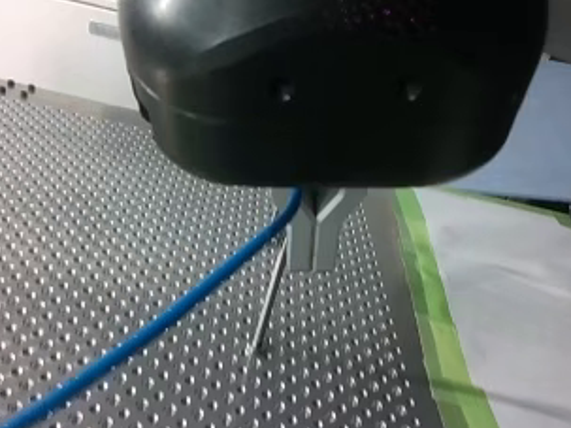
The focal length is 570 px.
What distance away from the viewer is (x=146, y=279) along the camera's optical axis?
51.9 centimetres

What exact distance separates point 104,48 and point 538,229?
0.950 meters

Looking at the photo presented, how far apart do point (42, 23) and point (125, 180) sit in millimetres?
752

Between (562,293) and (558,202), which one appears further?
(558,202)

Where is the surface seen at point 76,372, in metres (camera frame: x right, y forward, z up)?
(-0.151, 0.409, -0.115)

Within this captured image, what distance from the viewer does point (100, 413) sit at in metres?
0.384

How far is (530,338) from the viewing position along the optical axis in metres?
0.609

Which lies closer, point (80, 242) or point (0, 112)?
point (80, 242)

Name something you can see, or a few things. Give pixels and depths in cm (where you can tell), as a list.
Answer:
- blue cable (176, 310)
- green tape (440, 334): 56.1 cm

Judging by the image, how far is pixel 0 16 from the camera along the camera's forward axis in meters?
1.220

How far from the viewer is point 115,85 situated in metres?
1.299

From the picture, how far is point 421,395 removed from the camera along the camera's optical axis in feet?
1.575

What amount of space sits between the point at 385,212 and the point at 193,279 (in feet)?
1.066

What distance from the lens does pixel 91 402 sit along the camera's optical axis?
1.282ft

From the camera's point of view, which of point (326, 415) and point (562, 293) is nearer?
point (326, 415)

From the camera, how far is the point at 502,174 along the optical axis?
3.191 ft

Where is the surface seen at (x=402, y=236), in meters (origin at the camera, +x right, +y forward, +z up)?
(0.146, 0.718, -0.028)

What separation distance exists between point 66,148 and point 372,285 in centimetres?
40.4
